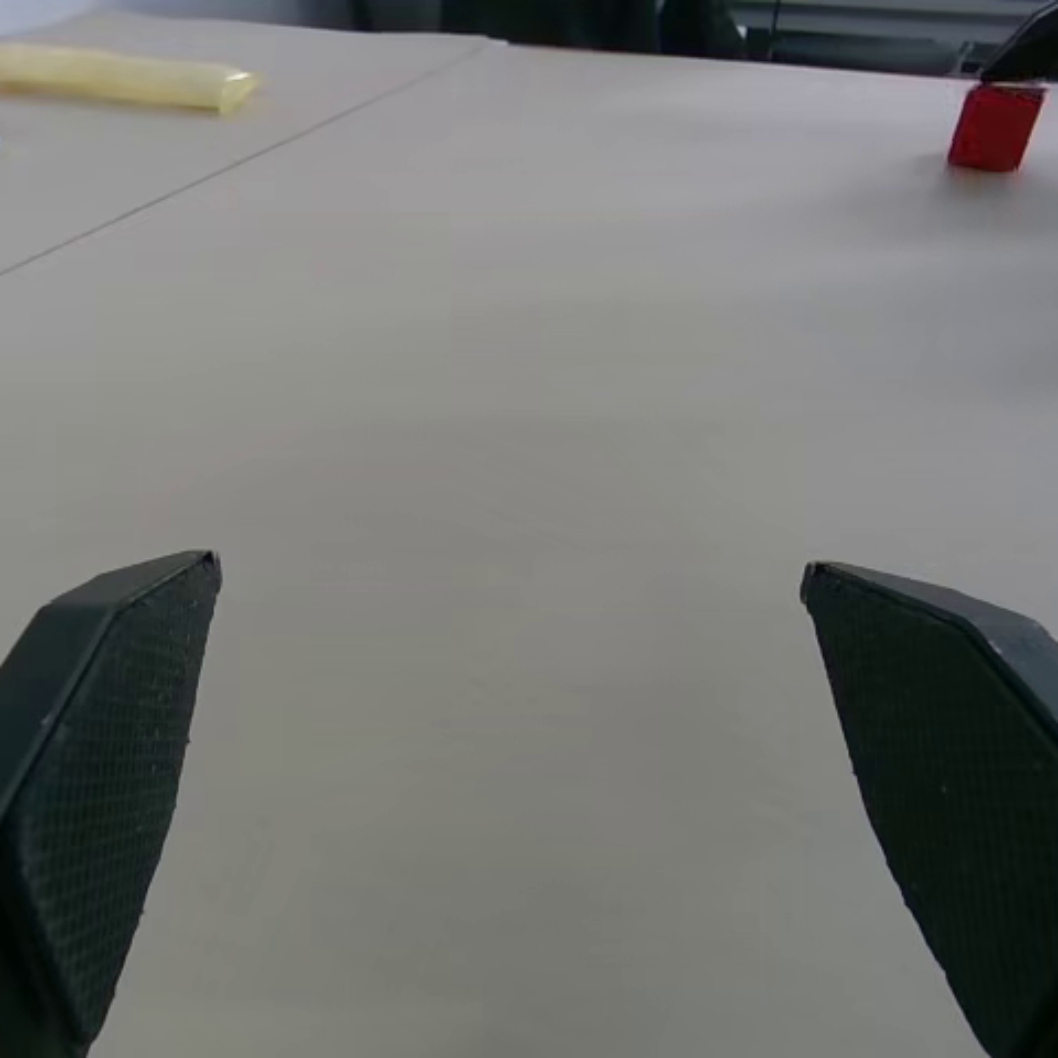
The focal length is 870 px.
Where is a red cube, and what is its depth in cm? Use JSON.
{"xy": [997, 111], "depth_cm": 41.7}
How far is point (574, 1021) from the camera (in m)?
0.098
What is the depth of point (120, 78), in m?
0.542
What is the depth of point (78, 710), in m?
0.065
